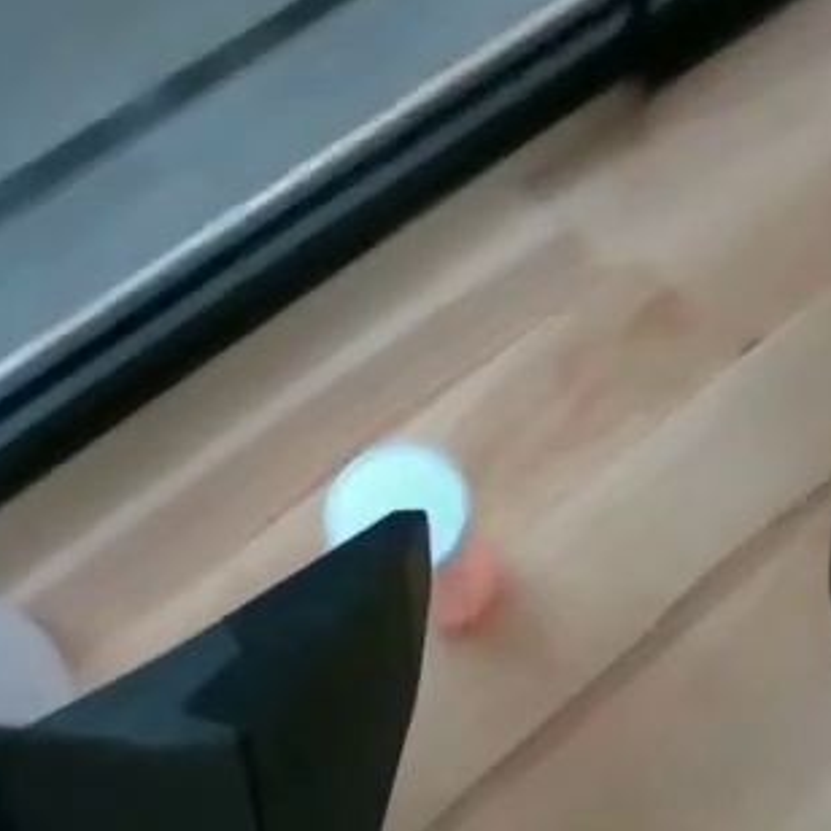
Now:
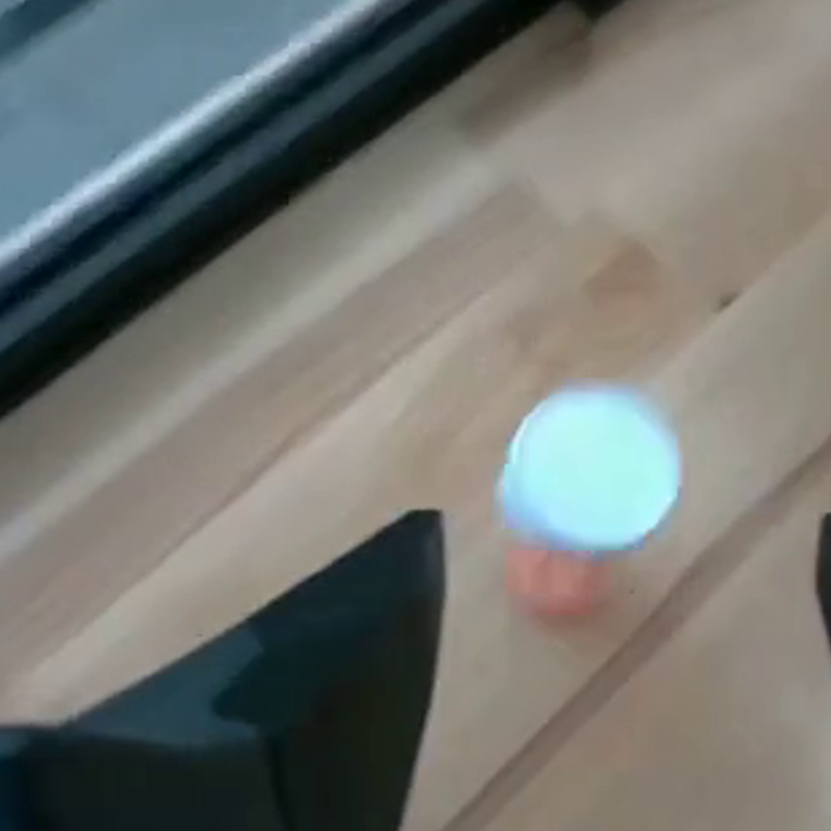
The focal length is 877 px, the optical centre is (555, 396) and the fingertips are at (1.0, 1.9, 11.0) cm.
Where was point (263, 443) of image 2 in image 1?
[341, 445]
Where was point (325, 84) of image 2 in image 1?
[411, 145]
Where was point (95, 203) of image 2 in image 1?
[213, 242]
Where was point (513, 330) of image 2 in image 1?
[559, 360]
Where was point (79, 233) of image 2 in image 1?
[198, 266]
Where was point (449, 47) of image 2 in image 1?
[520, 115]
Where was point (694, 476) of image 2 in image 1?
[711, 497]
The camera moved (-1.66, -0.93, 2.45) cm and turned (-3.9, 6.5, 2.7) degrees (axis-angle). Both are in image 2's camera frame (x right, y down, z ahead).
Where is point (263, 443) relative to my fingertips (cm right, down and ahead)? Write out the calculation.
In image 1: (341, 445)
Lens distortion: small
Corrected for the turn = (341, 445) rotated by (3.9, -6.5, -2.7) degrees = (234, 399)
Disparity in y = 399 - 443 = -44 px
Pixels from centre = 399 - 396 = 3 px
Depth = (focal length · move down - pixels from centre · move ahead) / disparity = (877 · (-0.93) - 3 · 2.45) / (-44) = (-815.61 - 7.35) / (-44) = -822.96 / (-44) = 18.7 cm
Right of the camera = (x - centre x) · depth / focal length = (263 - 555) · 18.7 / 877 = -6.2 cm
Down from the camera = (y - centre y) · depth / focal length = (443 - 396) · 18.7 / 877 = 1.0 cm
Offset = (right, down, depth) - fingertips = (-6.2, 1.0, 18.7) - (1.0, 1.9, 11.0) = (-7.2, -0.9, 7.7) cm
Between the fingers? no
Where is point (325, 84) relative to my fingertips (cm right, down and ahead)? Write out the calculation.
In image 1: (411, 145)
Lens distortion: small
Corrected for the turn = (411, 145) rotated by (3.9, -6.5, -2.7) degrees = (288, 81)
Disparity in x = 288 - 325 = -37 px
Pixels from centre = 288 - 555 = -267 px
Depth = (focal length · move right - pixels from centre · move ahead) / disparity = (877 · (-1.66) - (-267) · 2.45) / (-37) = (-1455.82 - (-654.15)) / (-37) = -801.67 / (-37) = 21.7 cm
Right of the camera = (x - centre x) · depth / focal length = (325 - 555) · 21.7 / 877 = -5.7 cm
Down from the camera = (y - centre y) · depth / focal length = (84 - 396) · 21.7 / 877 = -7.7 cm
Offset = (right, down, depth) - fingertips = (-5.7, -7.7, 21.7) - (1.0, 1.9, 11.0) = (-6.7, -9.6, 10.7) cm
Between the fingers? no
